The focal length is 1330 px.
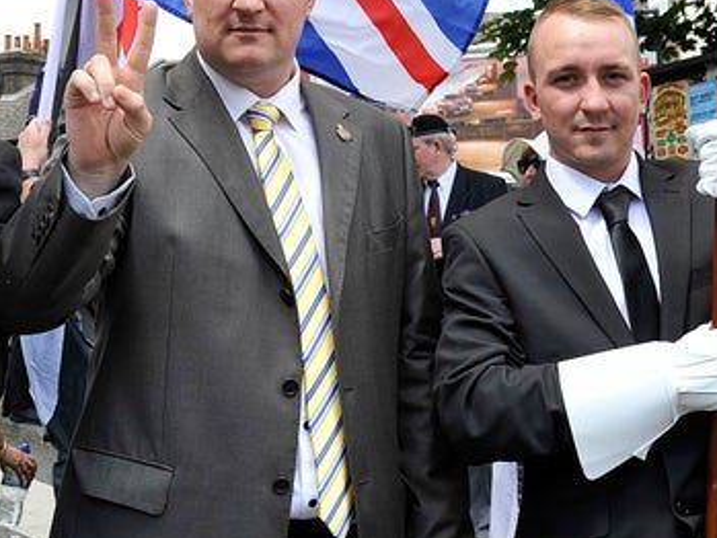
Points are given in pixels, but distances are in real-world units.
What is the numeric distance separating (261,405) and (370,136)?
653mm

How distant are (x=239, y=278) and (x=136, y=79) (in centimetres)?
44

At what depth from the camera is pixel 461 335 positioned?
101 inches

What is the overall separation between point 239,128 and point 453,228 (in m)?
0.49

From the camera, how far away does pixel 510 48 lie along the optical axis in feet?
50.6

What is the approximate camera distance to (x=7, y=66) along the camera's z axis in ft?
117

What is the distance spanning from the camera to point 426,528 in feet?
8.57

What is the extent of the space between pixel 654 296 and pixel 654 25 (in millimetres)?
13171

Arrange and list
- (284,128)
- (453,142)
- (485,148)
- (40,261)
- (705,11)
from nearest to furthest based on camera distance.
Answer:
(40,261), (284,128), (453,142), (705,11), (485,148)

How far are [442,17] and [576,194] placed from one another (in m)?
2.19

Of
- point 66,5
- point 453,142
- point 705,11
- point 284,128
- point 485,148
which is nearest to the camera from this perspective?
point 284,128

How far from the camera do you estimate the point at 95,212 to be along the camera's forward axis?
2.25 metres

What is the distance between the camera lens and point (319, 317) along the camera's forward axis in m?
2.56

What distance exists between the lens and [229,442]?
241 centimetres

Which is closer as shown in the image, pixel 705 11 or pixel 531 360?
pixel 531 360

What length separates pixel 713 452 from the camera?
245 centimetres

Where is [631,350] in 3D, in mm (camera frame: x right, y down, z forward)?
(485, 144, 2414)

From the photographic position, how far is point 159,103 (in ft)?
8.62

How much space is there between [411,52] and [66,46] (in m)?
1.53

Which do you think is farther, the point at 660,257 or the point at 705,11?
the point at 705,11

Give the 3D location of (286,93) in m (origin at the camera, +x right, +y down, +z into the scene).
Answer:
(-0.15, -0.36, 2.70)

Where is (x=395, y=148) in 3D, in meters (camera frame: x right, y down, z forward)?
(0.08, -0.25, 2.80)
